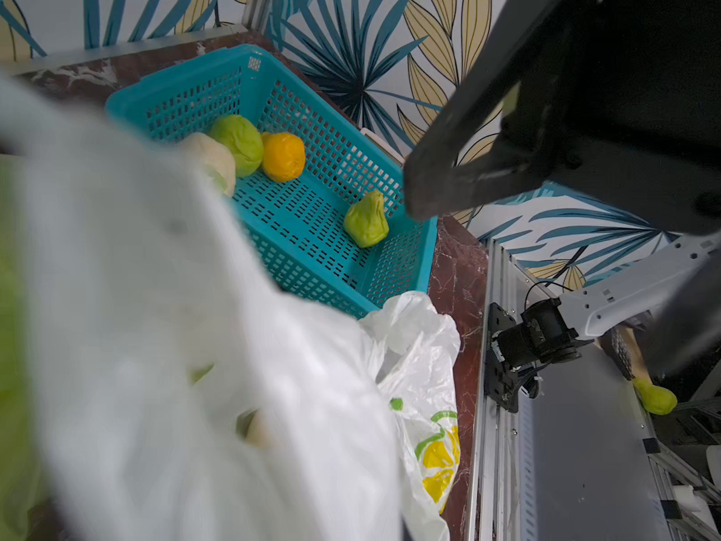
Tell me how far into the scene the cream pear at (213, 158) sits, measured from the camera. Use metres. 0.335
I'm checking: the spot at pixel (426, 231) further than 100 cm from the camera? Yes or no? No
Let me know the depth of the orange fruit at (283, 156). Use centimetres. 41.9
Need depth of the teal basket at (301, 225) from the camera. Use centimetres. 45.3
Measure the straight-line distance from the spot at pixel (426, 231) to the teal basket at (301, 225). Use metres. 0.186
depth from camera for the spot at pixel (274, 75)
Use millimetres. 432
